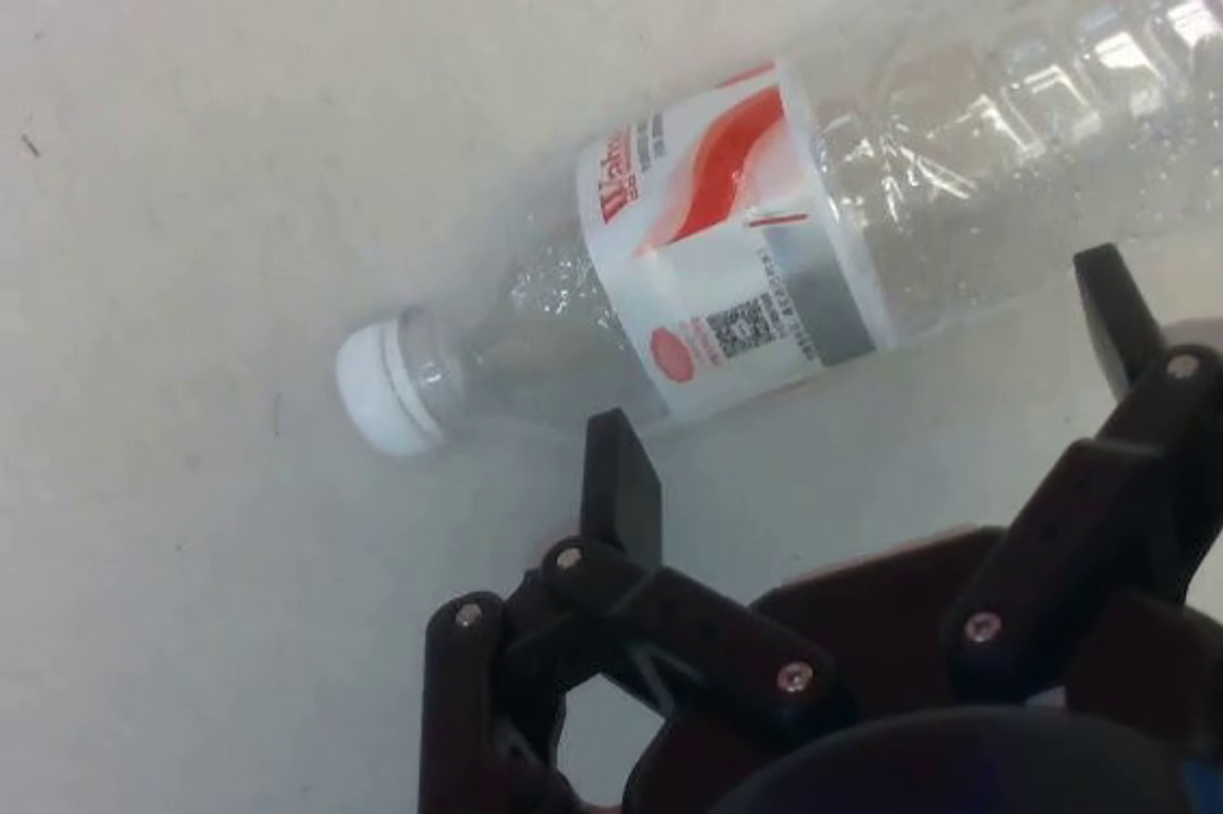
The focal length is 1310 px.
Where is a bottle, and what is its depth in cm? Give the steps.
Position in the image: (876, 188)
Edges: (796, 47), (922, 339)
Apparent span = sqrt((922 - 796)^2 + (339 - 47)^2) = 318 px
Physical span: about 6.5 cm
Distance = focal length * physical span / apparent span = 1310 * 6.5 / 318 = 26.8 cm
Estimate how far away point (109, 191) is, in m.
0.31
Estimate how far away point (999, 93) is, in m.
0.24
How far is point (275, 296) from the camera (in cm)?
32.9
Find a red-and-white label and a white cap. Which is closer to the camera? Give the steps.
Red-and-white label: pixel (703, 199), depth: about 25.7 cm
White cap: pixel (381, 398), depth: about 29.8 cm
Depths: 25.7 < 29.8
Closer: red-and-white label
